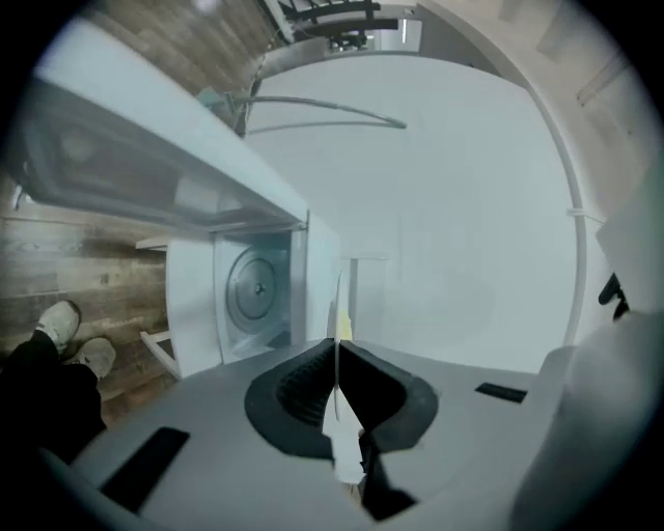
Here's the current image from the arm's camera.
**Question:** how far is it the point at (x=375, y=285) to the point at (x=305, y=196)
(in cm)
**Answer:** 44.7 cm.

**Question:** How far does the point at (x=305, y=196) lie from the point of view of this shot, in cm?
**Answer:** 61.0 cm.

**Question:** Camera distance of the point at (x=375, y=285), in cm?
**Answer:** 53.3 cm.

**Question:** what is distance of the point at (x=418, y=207) to the camera
(in cm)
**Answer:** 53.2 cm.

**Question:** the depth at the point at (x=450, y=152), in cm?
**Answer:** 49.5 cm.

**Question:** What is the distance between the camera and the point at (x=474, y=303), in cm?
**Answer:** 49.0 cm.

**Question:** Check: the point at (x=425, y=145) nearer than 110 cm to camera? True or false?
**Answer:** True.

**Question:** How far does the camera sit from the point at (x=364, y=271), in cm?
**Answer:** 54.1 cm.

